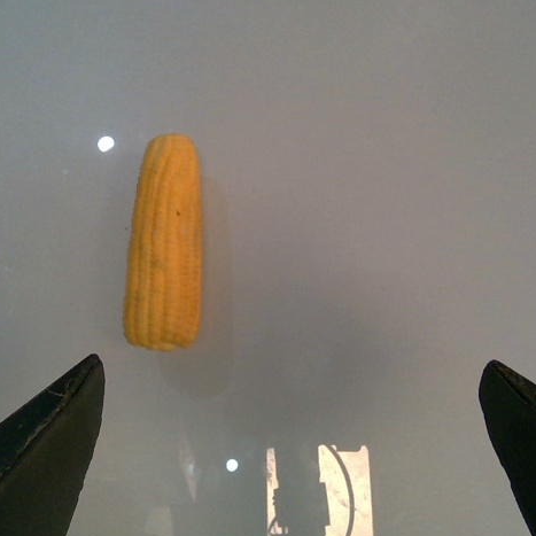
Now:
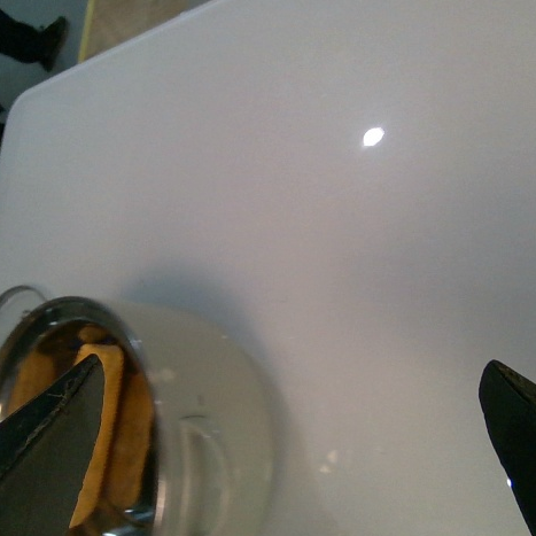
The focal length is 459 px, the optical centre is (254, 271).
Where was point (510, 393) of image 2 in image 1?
on the gripper
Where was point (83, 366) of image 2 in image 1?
on the gripper
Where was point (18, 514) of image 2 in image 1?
on the gripper
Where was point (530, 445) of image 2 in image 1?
on the gripper
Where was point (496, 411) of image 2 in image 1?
on the gripper
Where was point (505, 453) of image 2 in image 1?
on the gripper
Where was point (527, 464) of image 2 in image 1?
on the gripper
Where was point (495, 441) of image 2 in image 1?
on the gripper
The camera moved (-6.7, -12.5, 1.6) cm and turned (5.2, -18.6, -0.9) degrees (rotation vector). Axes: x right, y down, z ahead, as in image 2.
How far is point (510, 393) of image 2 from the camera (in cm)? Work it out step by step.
Match in image 1: it moves with the camera, so can't triangulate
Depth by eye: about 8.9 cm
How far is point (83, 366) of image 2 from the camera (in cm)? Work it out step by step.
Match in image 1: it moves with the camera, so can't triangulate
Depth by eye: about 9.3 cm
